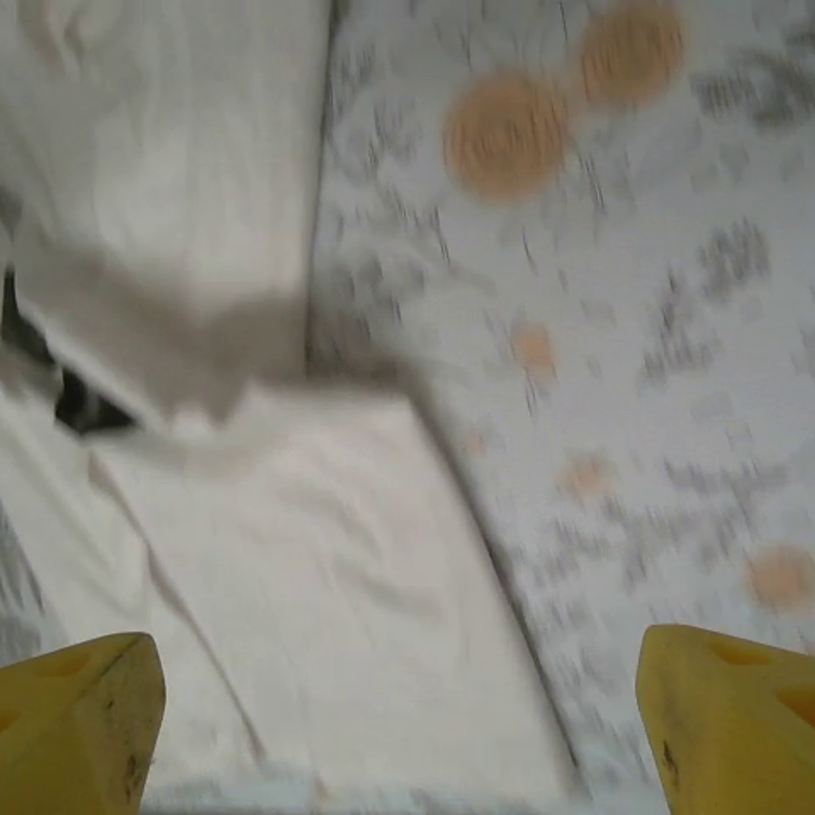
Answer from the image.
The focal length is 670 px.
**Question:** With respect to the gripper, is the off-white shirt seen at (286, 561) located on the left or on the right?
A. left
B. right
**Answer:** A. left

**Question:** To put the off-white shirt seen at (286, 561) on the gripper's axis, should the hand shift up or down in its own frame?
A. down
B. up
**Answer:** A. down

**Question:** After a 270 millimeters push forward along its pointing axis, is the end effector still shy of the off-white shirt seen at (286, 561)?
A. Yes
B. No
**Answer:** B. No

